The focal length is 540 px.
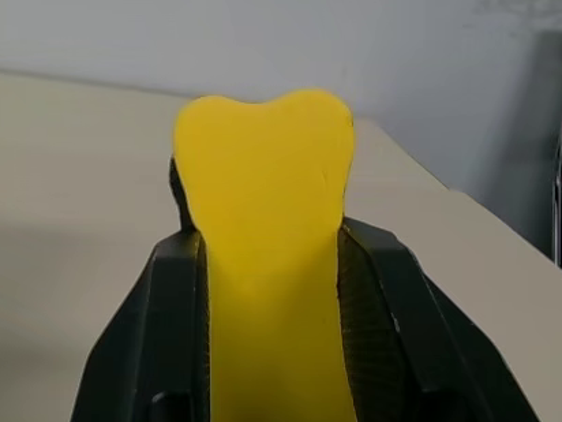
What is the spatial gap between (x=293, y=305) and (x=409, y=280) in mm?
23

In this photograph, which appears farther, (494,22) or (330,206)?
(494,22)

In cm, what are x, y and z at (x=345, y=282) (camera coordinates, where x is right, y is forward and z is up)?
(1.1, 9.2, -1.2)

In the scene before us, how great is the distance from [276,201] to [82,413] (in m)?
0.049

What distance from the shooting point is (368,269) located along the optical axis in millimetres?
82

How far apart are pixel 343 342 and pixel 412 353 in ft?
0.091

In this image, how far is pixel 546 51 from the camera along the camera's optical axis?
2.530 ft

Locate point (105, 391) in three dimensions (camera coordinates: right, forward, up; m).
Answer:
(-0.021, 0.062, -0.021)

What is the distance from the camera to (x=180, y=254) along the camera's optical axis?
8.5cm

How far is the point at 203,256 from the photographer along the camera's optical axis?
0.295ft

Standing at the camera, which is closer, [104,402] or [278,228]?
[104,402]

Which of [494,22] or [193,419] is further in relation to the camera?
[494,22]

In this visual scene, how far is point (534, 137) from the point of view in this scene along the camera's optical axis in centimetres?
83.2

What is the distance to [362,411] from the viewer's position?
8.3 cm

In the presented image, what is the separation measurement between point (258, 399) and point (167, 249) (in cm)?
2.9

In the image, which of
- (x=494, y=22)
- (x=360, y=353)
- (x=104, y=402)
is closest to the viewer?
(x=104, y=402)

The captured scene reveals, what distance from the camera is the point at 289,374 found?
9.1 centimetres

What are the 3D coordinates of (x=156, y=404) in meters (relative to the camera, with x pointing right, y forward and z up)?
(-0.014, 0.061, -0.022)

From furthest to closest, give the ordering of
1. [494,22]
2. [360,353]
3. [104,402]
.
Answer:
[494,22] > [360,353] > [104,402]

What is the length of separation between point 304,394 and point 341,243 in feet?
0.084

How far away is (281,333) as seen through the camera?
9.2 centimetres

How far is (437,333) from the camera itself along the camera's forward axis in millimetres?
70
